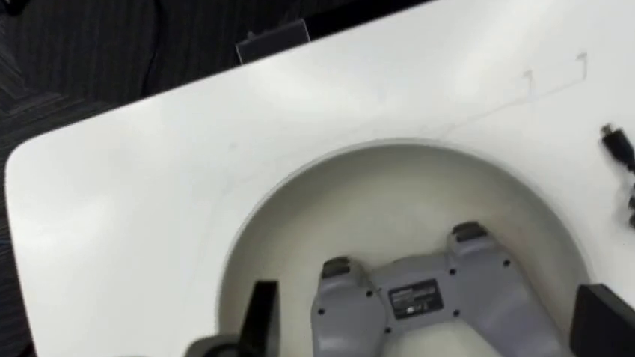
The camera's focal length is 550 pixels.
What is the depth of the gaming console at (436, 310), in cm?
32.2
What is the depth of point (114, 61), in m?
1.13
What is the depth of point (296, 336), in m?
0.37
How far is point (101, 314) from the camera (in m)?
0.39
